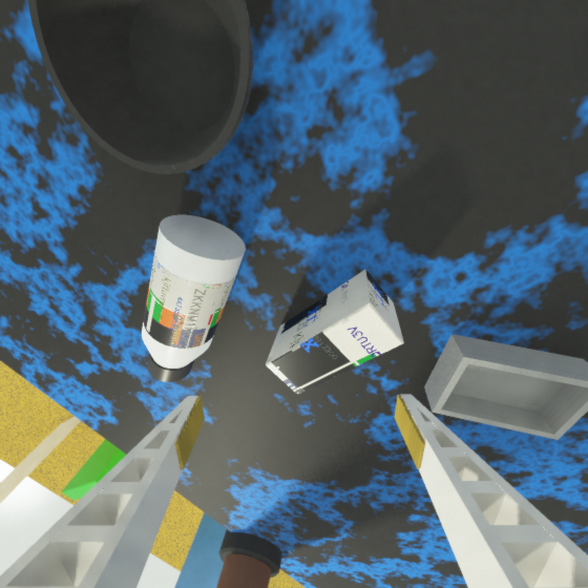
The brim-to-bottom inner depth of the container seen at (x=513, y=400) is 1.7 cm.
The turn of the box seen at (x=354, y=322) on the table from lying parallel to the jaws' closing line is 41 deg.
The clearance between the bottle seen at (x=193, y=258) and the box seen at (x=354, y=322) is 3.7 cm.
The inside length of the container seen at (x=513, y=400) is 6.7 cm.
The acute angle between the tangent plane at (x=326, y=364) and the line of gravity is 90 deg.
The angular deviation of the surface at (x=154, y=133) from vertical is 34 deg.
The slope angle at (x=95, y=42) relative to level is 60 deg.
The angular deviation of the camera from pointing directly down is 31 deg.
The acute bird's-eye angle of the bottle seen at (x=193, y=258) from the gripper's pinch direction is 65 deg.
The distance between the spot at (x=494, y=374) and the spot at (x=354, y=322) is 11.3 cm.
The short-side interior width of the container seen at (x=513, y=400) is 4.0 cm.
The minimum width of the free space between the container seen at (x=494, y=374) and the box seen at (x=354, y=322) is 4.3 cm.
